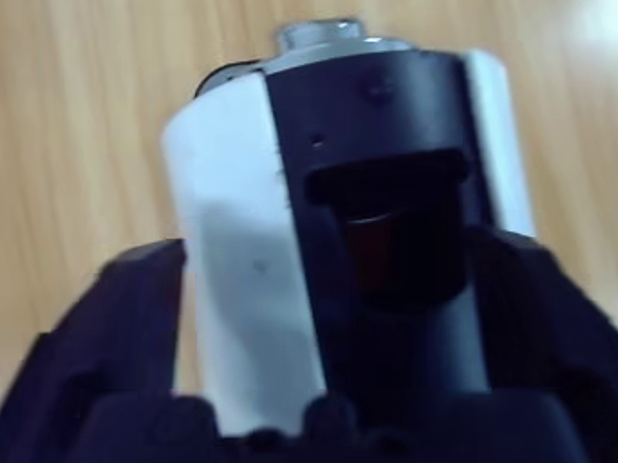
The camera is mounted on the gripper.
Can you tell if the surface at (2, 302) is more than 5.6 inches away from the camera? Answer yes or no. Yes
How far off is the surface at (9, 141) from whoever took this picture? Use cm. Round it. 31
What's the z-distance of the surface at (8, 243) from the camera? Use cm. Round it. 31
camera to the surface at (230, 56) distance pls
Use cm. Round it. 34
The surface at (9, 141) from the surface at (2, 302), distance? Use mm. 91
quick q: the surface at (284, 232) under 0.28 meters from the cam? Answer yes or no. Yes
